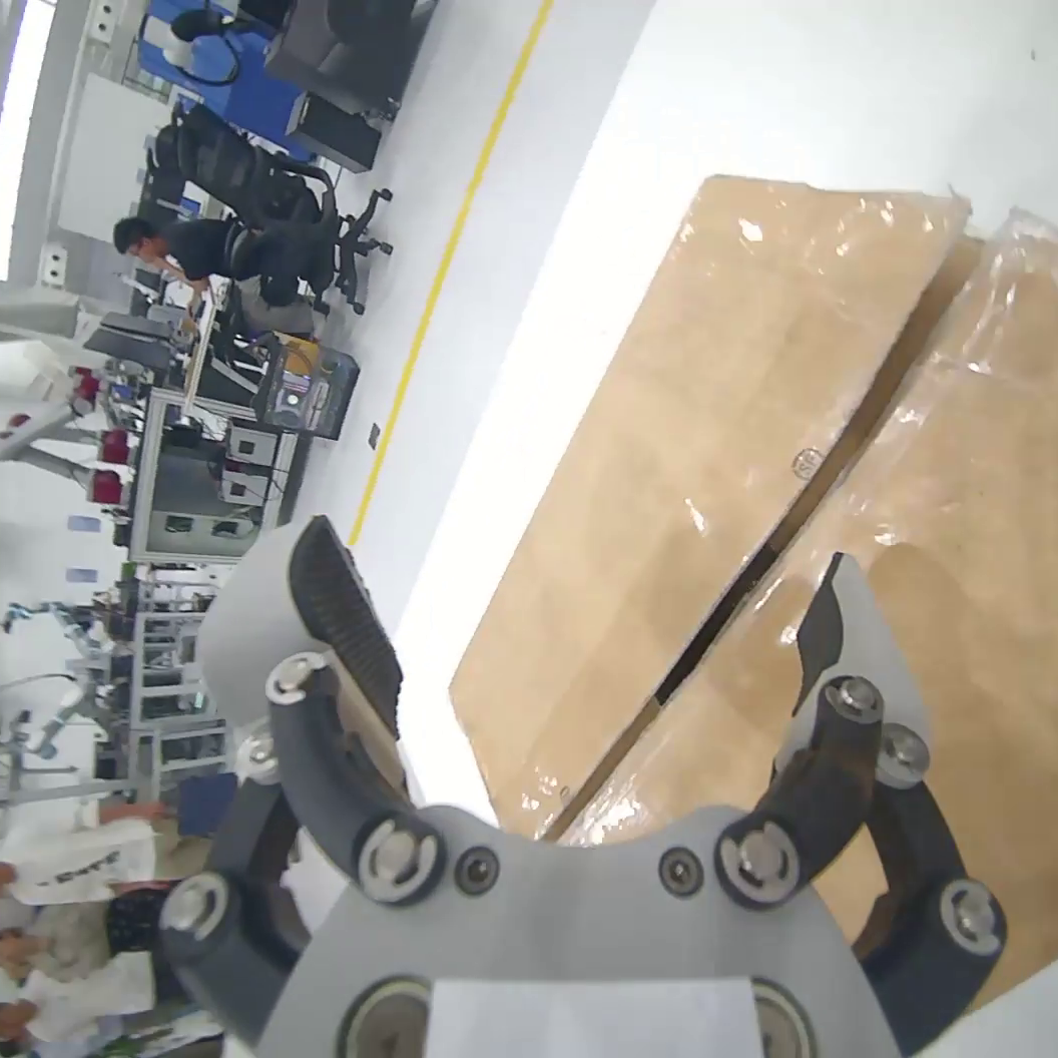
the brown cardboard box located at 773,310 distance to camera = 16.9cm.
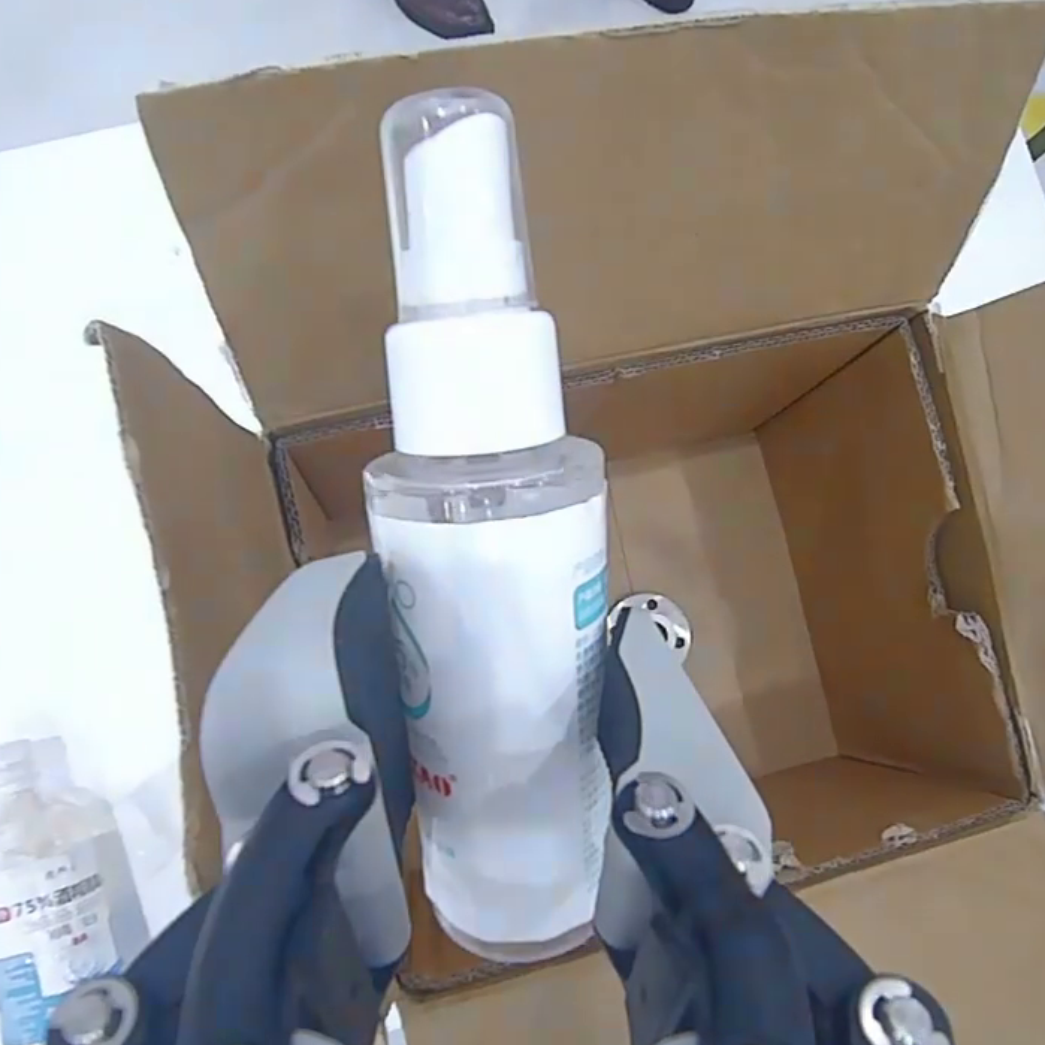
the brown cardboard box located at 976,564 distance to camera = 32.7cm.
